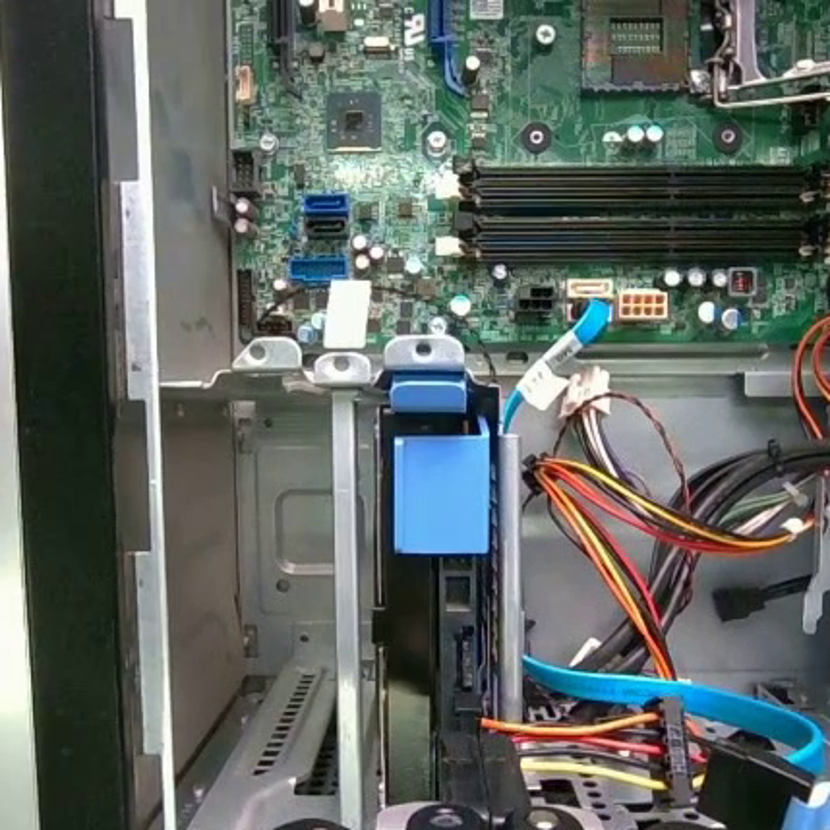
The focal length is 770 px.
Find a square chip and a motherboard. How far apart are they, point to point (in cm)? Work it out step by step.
Square chip: pixel (353, 115), depth ≈ 29.5 cm
Motherboard: pixel (507, 163), depth ≈ 29.8 cm
Gap across the image ≈ 6.3 cm
Depth gap = 29.8 − 29.5 = 0.3 cm
Straight-line distance = √(gap across the image² + depth gap²) = √(6.3² + 0.3²) = 6.3 cm
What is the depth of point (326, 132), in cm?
29.7
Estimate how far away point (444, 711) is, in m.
0.177
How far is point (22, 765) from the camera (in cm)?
33.9
